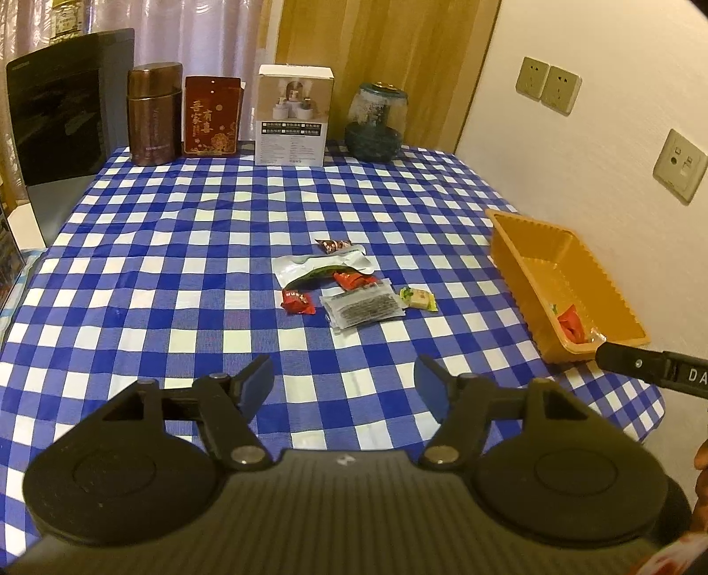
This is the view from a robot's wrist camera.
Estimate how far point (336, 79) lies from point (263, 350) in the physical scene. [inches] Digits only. 23.9
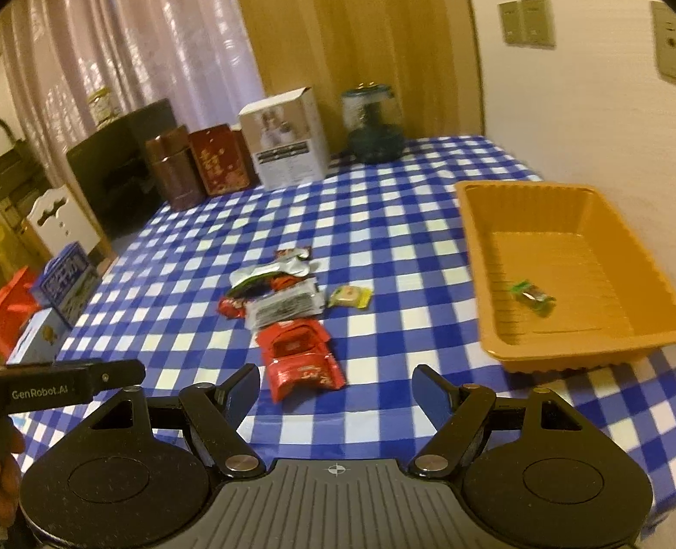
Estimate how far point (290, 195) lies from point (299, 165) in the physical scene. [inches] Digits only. 2.7
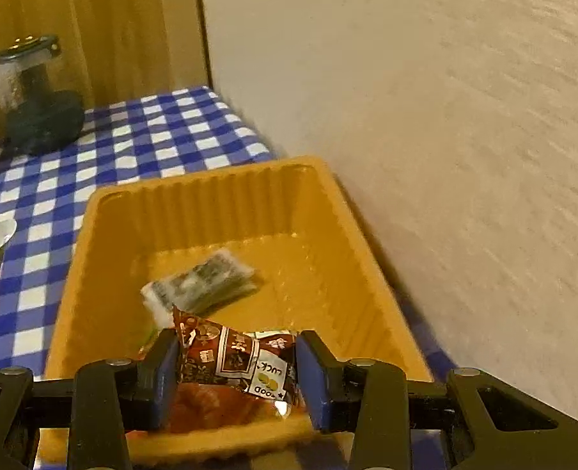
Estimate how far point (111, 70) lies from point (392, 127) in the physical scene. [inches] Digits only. 22.4
